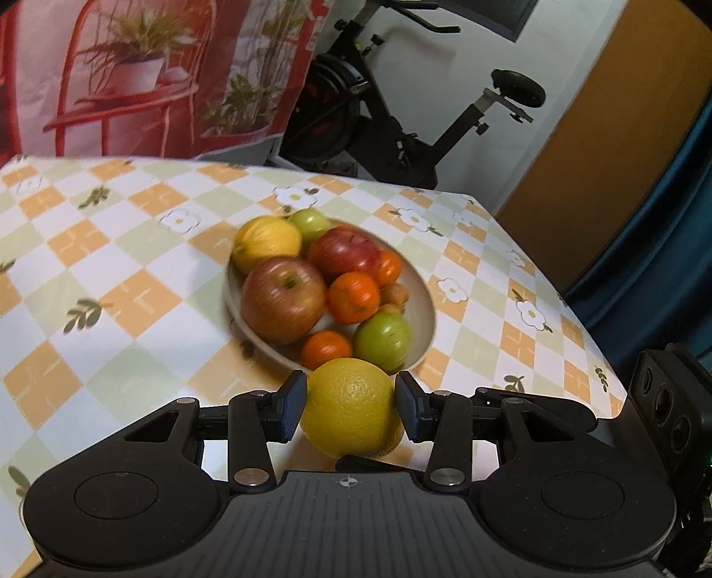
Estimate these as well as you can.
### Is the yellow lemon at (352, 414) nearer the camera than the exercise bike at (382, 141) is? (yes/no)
Yes

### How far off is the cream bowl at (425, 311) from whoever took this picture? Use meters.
Roughly 0.317 meters

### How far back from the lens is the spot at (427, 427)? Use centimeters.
Roughly 10.4 centimeters

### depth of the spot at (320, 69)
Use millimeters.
Roughly 1099 millimeters

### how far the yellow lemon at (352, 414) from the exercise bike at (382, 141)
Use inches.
Roughly 49.5 inches

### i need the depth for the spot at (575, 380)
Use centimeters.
Roughly 36.3 centimeters

